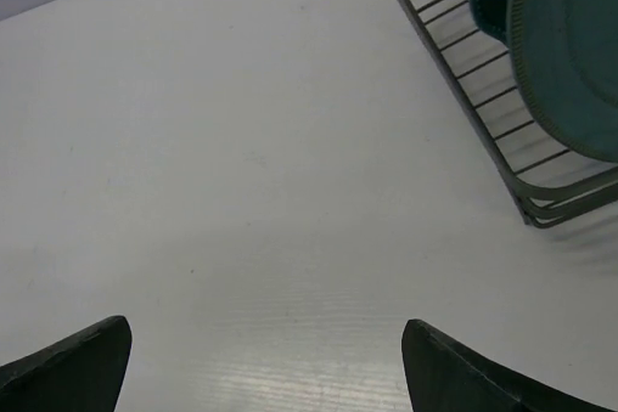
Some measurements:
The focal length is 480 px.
Input: What about the dish rack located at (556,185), within 4 inches of the jaw tips?
Output: No.
